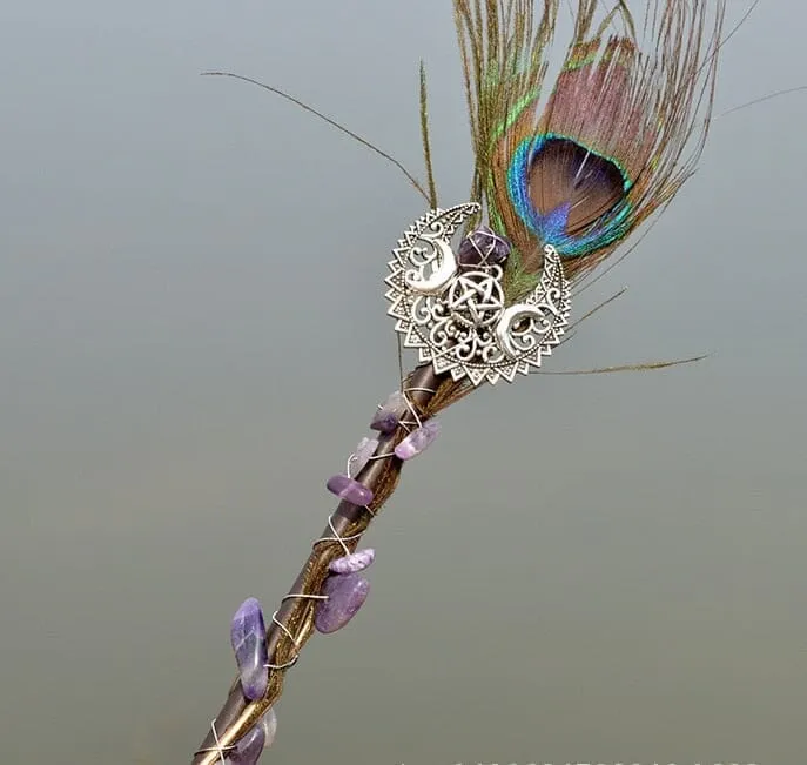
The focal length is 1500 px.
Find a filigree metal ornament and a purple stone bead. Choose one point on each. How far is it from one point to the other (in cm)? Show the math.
Filigree metal ornament: at (470, 306), depth ≈ 32.5 cm
Purple stone bead: at (250, 649), depth ≈ 32.9 cm
Offset in the image plane ≈ 8.9 cm
Depth offset = 32.9 − 32.5 = 0.4 cm
Straight-line distance = √(offset in the image plane² + depth offset²) = √(8.9² + 0.4²) = 8.9 cm
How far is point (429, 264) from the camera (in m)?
0.33
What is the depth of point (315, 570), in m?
0.33
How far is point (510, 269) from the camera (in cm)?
33.2
